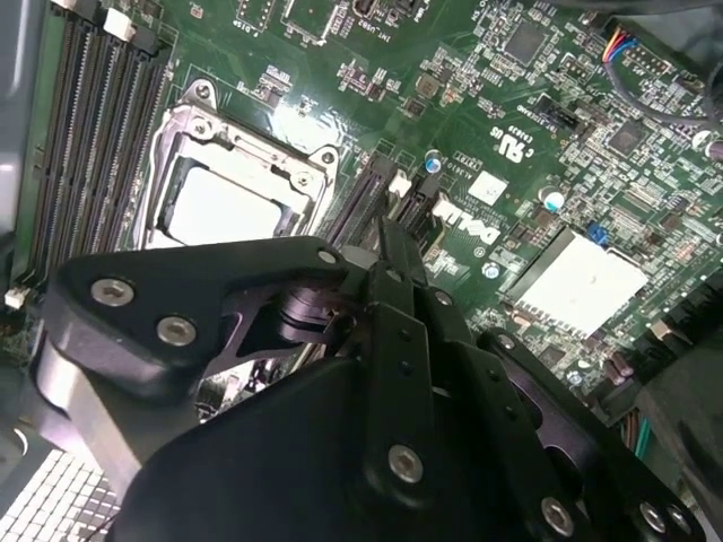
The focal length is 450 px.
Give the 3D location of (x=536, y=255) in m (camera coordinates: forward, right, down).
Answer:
(0.210, 0.083, -0.006)

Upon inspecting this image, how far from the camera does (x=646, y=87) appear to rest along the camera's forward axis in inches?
6.68

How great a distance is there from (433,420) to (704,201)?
0.19 metres

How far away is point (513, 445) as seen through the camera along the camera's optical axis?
7.8 centimetres

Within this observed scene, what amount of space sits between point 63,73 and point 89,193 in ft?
0.17

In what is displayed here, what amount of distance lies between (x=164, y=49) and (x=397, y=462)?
174 millimetres

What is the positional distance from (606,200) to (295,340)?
156 mm

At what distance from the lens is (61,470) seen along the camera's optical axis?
24.1 cm

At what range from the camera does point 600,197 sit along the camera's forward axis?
7.60 inches

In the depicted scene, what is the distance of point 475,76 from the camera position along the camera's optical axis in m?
0.17

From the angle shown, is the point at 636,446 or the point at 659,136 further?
the point at 636,446

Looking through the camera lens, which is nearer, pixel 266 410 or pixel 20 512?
pixel 266 410

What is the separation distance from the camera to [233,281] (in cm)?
9.1

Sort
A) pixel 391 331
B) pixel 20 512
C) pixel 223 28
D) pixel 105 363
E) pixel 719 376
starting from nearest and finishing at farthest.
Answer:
pixel 105 363 → pixel 391 331 → pixel 223 28 → pixel 719 376 → pixel 20 512

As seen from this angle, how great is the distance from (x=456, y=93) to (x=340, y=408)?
0.459ft

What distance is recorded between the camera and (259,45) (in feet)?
0.55

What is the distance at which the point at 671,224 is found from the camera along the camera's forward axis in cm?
19.7

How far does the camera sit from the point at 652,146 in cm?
18.1

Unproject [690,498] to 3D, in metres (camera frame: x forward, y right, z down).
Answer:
(0.190, 0.142, 0.099)

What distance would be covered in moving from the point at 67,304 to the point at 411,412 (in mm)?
57

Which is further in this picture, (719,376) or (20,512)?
(20,512)

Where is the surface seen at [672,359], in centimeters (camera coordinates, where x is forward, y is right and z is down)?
(21.4, 15.1, 4.5)

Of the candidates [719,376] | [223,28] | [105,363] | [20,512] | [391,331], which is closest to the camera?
[105,363]
